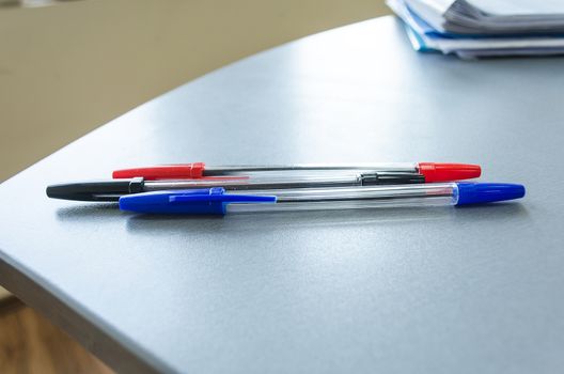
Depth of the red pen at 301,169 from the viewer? The depth is 35.3 cm.
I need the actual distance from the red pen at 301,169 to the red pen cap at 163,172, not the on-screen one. Approximately 5.5 cm.
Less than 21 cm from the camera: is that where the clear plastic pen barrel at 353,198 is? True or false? false
